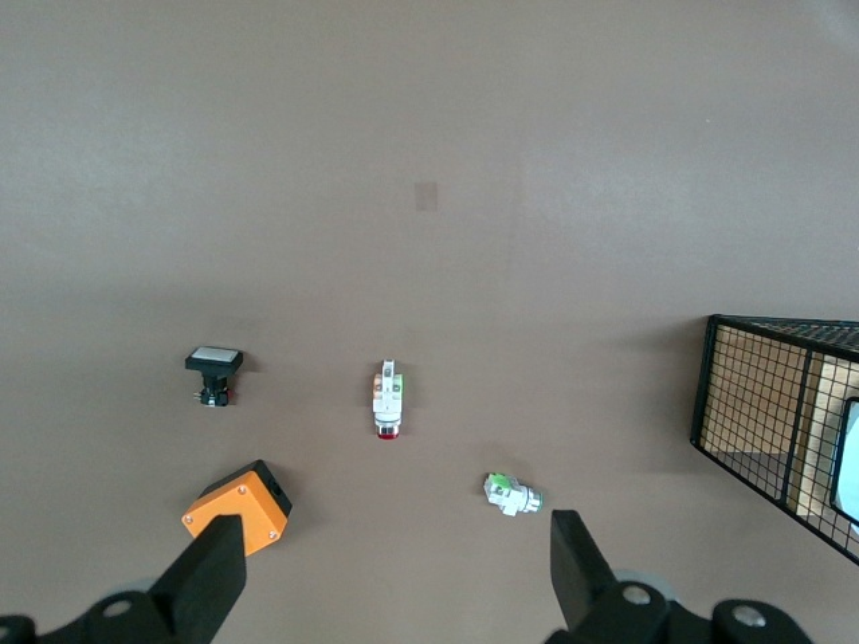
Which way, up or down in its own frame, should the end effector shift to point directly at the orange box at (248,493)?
The gripper should go down.
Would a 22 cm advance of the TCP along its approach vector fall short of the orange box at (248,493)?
yes
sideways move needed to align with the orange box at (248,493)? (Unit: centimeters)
17.8 cm to the left, more or less.
